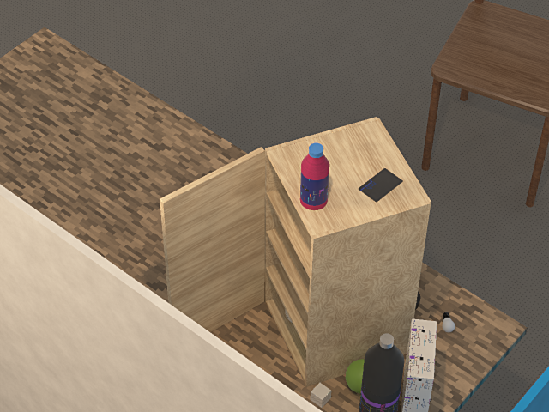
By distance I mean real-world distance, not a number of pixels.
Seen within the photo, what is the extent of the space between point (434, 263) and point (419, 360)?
143.3cm

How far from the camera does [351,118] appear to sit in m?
4.815

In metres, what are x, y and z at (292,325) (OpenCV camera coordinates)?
(0.043, 0.292, 3.276)

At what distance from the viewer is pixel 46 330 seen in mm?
3101

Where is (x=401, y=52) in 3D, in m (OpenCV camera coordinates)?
(0.479, -0.576, 5.045)

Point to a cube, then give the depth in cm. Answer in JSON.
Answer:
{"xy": [320, 395], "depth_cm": 311.6}

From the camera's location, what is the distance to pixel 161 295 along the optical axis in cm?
334.4

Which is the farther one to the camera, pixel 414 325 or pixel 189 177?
pixel 189 177

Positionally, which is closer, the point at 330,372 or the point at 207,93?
the point at 330,372

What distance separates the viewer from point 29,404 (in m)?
3.512

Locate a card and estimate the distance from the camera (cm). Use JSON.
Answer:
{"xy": [380, 184], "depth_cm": 285.2}

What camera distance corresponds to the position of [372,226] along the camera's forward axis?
2.800m

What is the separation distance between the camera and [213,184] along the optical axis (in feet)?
9.450

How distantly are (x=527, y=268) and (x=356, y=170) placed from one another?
165.4 centimetres

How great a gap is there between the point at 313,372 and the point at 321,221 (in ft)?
1.634

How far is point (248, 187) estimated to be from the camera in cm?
296.9

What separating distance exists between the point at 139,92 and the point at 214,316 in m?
0.862

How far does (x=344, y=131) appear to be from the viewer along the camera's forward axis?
2.955 meters

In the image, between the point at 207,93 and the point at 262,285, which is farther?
the point at 207,93
